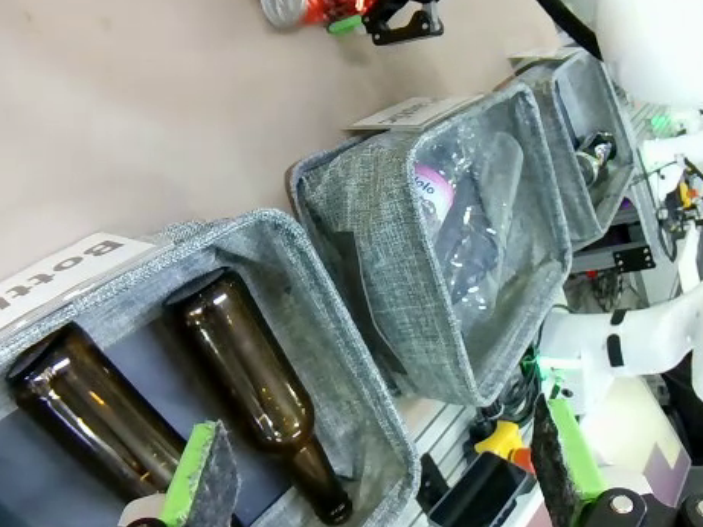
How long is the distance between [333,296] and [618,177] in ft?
2.216

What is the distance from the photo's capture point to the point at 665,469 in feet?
3.397

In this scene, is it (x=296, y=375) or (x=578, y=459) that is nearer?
(x=578, y=459)

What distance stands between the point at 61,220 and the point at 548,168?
487mm

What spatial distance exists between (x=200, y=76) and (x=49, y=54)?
118 millimetres

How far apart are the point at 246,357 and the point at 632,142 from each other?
2.603ft

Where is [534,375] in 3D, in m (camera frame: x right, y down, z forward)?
(0.308, 0.188, 0.885)

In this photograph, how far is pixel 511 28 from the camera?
30.43 inches

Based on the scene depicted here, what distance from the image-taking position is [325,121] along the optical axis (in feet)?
1.553

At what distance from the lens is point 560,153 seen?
0.643 meters

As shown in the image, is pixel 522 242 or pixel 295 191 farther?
pixel 522 242

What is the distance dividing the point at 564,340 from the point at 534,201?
0.380 m

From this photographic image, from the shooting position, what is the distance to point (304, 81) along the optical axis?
0.461 metres

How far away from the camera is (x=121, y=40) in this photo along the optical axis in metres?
0.343

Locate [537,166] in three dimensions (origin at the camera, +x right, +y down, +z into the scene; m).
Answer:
(0.205, -0.108, 0.583)

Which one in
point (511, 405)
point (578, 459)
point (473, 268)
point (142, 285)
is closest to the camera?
point (578, 459)

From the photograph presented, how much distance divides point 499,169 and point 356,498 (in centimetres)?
39.3

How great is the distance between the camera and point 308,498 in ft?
1.194

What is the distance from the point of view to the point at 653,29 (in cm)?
31.8

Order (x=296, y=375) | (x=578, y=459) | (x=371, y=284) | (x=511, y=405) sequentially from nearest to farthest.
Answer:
(x=578, y=459), (x=296, y=375), (x=371, y=284), (x=511, y=405)

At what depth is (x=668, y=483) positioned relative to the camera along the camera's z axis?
40.63 inches

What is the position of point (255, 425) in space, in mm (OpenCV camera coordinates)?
(-62, 104, 340)
